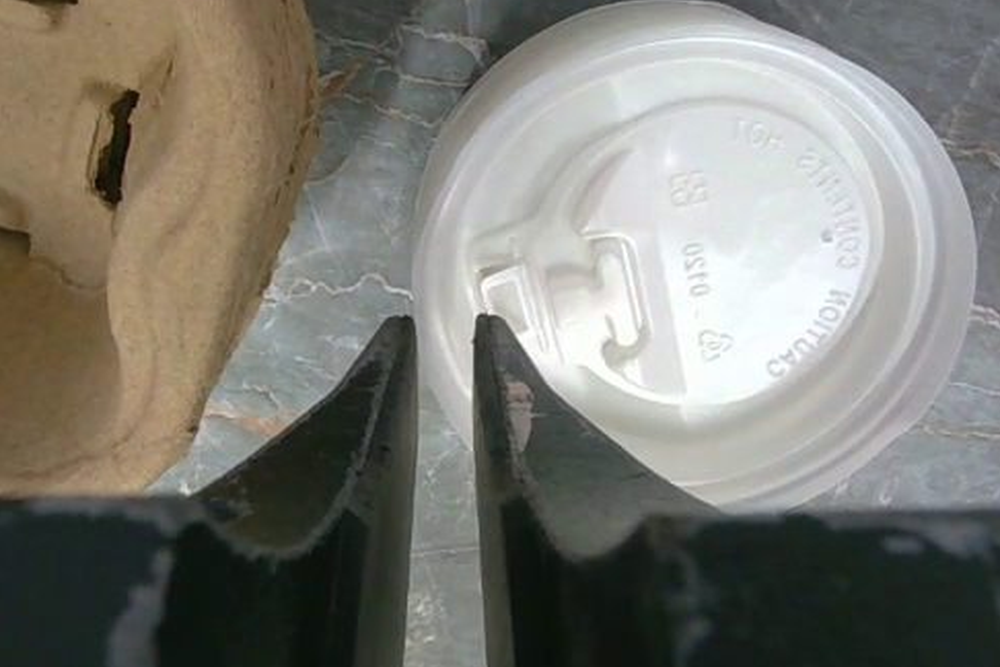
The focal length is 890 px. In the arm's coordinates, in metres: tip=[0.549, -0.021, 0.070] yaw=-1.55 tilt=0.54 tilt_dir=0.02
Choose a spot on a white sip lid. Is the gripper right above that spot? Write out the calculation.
White sip lid: pixel (692, 208)
Going straight down, the gripper lands at: (445, 225)
Gap right in the image ~ 0.040 m
Gap up in the image ~ 0.022 m
Image right, in the arm's axes = (cos(yaw), sin(yaw)) = (cos(-1.55), sin(-1.55)) = (0.021, -1.000)
Image up, in the arm's axes = (-sin(yaw), cos(yaw)) = (1.000, 0.021)
Move = gap right * image right + gap up * image up = 0.040 * (0.021, -1.000) + 0.022 * (1.000, 0.021) = (0.023, -0.040) m
Target = tip + move = (0.549, -0.021) + (0.023, -0.040) = (0.572, -0.061) m
Length of the move = sqrt(0.023**2 + (-0.040)**2) = 0.046 m
Lined up (within 0.02 m)? 0.046 >= 0.02, so no
